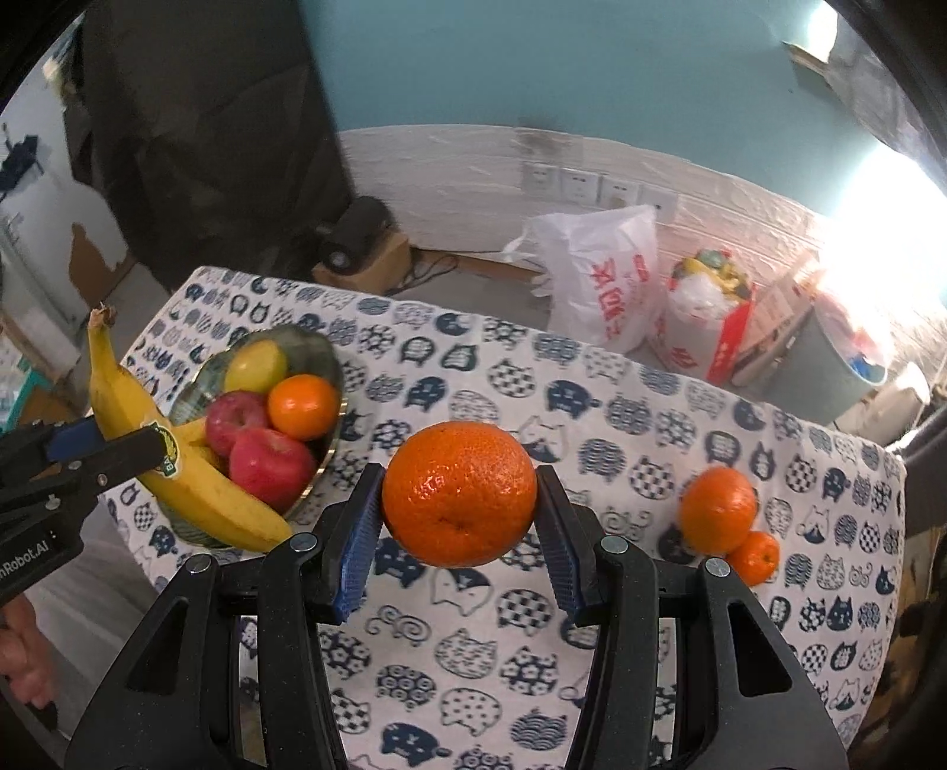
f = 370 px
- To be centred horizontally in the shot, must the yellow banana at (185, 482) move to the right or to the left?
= right
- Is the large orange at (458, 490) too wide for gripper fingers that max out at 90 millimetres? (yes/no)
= No.
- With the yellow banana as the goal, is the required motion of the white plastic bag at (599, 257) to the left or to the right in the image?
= left
